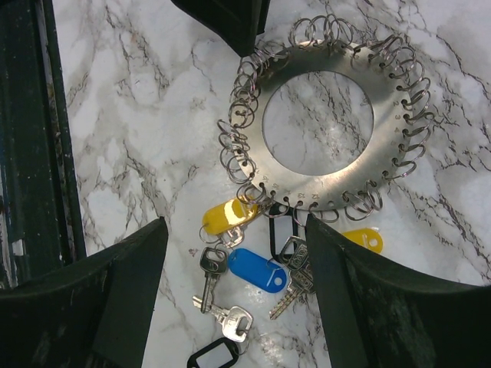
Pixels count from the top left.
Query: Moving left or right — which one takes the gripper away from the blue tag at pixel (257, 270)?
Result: left
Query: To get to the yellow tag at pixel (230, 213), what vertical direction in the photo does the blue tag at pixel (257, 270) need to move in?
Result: up
